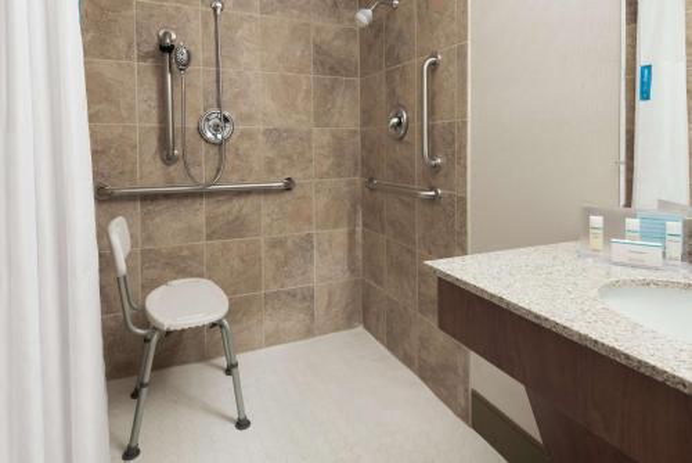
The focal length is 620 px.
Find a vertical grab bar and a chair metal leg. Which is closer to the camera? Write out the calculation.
Vertical grab bar: pixel (169, 94), depth ~ 282.7 cm
Chair metal leg: pixel (234, 374), depth ~ 251.5 cm
Comparison: 251.5 < 282.7
Answer: chair metal leg
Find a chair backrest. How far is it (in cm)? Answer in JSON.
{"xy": [119, 243], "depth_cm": 245.6}
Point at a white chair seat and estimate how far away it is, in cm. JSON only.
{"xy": [186, 304], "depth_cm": 253.6}
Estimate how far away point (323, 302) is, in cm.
341.3
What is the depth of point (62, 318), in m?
1.54
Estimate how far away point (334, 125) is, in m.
3.29
